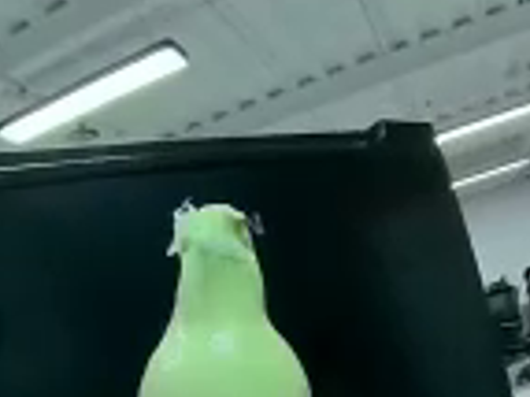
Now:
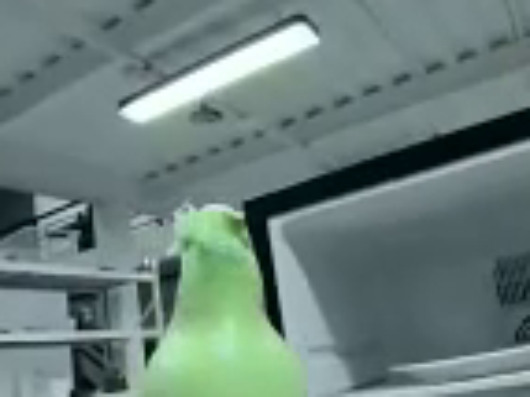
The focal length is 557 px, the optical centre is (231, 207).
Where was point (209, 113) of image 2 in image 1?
[86, 131]
